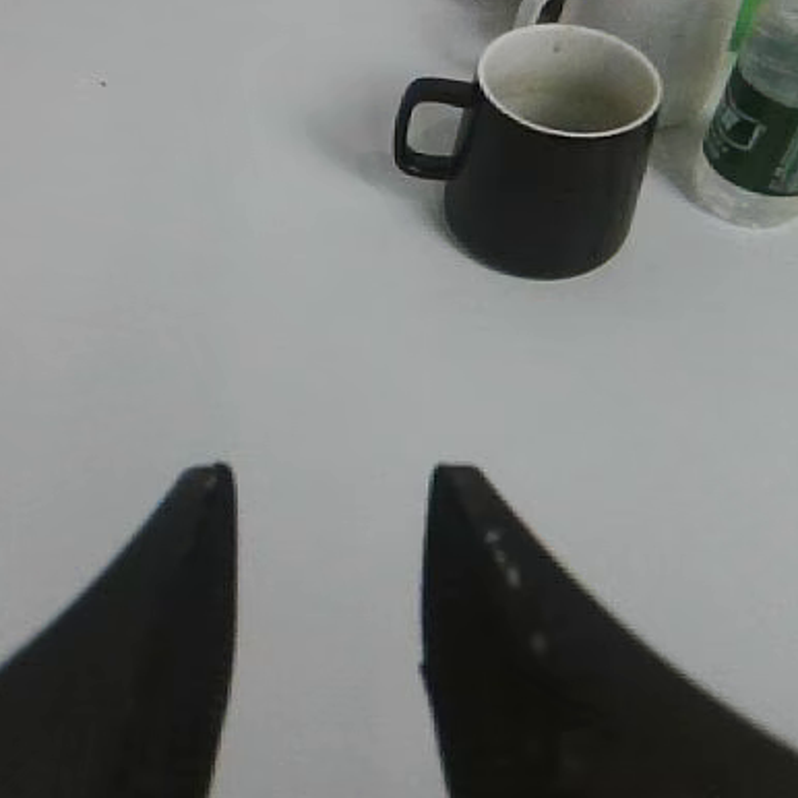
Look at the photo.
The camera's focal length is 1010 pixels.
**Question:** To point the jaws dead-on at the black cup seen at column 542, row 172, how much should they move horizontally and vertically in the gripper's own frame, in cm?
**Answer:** Shift 9.7 centimeters to the right and 4.4 centimeters down.

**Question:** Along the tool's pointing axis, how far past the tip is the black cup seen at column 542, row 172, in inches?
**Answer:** Something like 12.9 inches.

